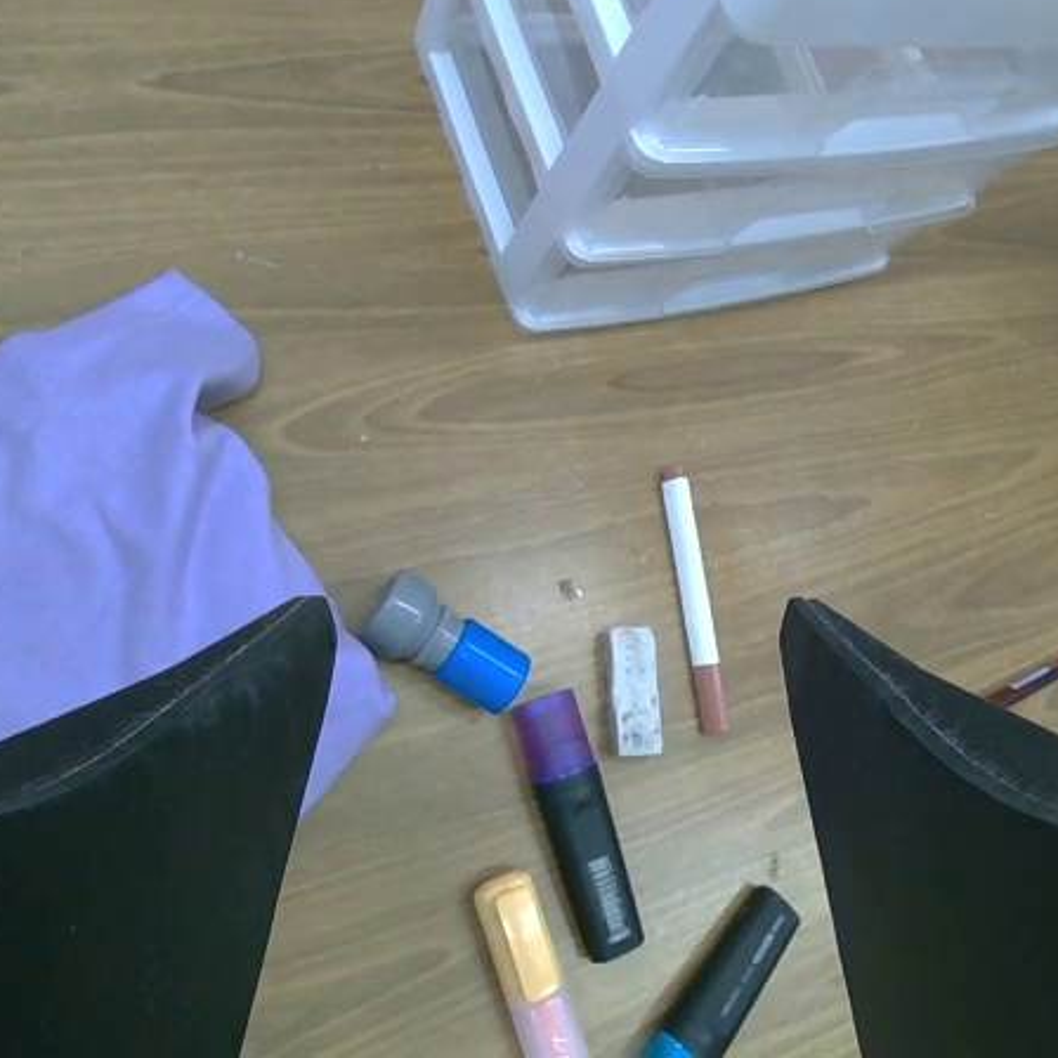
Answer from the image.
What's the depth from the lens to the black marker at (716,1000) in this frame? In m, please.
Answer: 0.368 m
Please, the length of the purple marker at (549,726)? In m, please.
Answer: 0.105 m
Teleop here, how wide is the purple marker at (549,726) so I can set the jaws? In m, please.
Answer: 0.025 m
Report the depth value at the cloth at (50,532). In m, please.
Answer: 0.307 m
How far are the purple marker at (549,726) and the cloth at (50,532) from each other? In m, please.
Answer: 0.193 m
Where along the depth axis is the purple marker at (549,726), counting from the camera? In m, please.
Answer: 0.371 m
